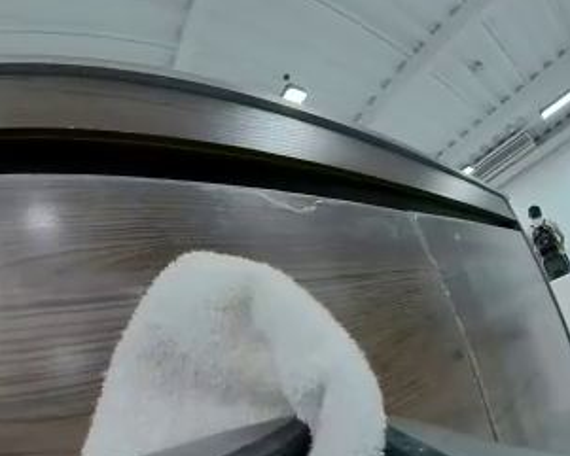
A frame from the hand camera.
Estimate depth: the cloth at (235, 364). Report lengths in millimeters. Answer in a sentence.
The cloth at (235, 364) has a depth from the camera of 92mm.
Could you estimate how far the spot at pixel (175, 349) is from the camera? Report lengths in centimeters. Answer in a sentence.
Along the camera's viewing axis, the spot at pixel (175, 349) is 9.4cm out.
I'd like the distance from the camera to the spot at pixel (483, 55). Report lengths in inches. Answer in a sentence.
The camera sees the spot at pixel (483, 55) at a depth of 98.7in.
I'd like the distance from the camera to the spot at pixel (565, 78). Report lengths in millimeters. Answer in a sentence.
In this image, the depth of the spot at pixel (565, 78) is roughly 2542mm.
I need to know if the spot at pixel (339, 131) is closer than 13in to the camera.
yes
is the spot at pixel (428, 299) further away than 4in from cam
yes
